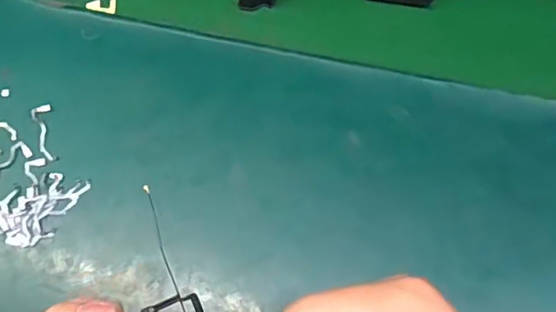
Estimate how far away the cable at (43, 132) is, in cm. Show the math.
Endpoints: (43, 104), (48, 161)
True span ~ 5.1 cm
Span in the image = sqrt((48 - 43)**2 + (161 - 104)**2) = 57 px
Focal length ~ 550 px
Depth = focal length * true span / span in the image = 550 * 5.1 / 57 = 49.2 cm
